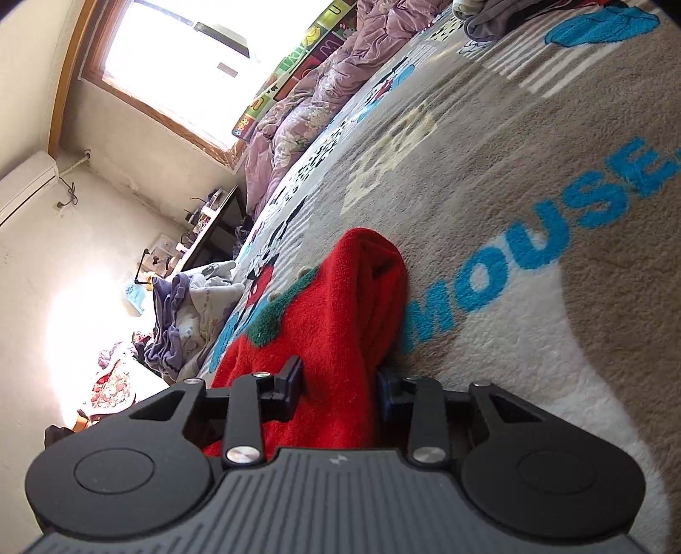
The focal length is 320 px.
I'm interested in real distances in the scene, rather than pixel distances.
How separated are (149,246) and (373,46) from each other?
1.989 meters

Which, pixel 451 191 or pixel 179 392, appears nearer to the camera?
pixel 179 392

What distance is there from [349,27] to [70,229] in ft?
7.333

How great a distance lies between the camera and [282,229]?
1.882 ft

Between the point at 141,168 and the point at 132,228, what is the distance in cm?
46.8

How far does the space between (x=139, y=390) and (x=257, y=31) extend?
1.982 m

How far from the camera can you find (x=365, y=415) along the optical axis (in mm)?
99

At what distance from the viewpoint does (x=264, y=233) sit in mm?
820

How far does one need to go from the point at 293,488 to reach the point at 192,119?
89.74 inches

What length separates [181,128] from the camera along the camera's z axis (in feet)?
5.742

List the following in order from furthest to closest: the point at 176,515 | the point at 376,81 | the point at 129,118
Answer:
the point at 129,118, the point at 376,81, the point at 176,515

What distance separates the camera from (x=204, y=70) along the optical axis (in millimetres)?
1521

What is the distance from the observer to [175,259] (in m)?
1.982

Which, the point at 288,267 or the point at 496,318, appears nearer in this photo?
the point at 496,318

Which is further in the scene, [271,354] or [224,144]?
[224,144]

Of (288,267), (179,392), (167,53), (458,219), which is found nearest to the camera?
(179,392)

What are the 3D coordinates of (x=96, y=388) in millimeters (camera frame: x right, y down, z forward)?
(-1058, 440, 1055)

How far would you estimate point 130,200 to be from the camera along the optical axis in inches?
83.71

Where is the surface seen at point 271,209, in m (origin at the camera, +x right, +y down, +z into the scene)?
(-0.228, -0.274, 1.071)

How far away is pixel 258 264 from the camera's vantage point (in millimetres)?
585

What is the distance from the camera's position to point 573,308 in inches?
3.26

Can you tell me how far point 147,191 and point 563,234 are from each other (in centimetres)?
269.8

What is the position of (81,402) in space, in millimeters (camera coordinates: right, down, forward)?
(-1155, 518, 1023)
